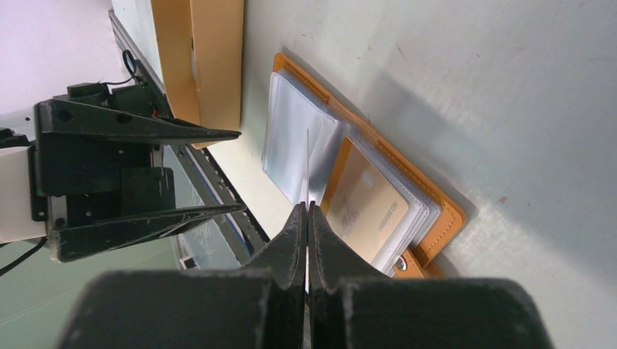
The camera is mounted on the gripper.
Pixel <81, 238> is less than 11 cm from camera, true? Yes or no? No.
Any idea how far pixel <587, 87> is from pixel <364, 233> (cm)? Looks like 12.1 cm.
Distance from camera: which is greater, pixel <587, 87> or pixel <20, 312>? Looks like pixel <20, 312>.
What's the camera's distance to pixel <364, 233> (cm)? Its depth is about 18.4 cm.
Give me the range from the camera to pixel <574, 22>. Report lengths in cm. It's about 9.2 cm away.
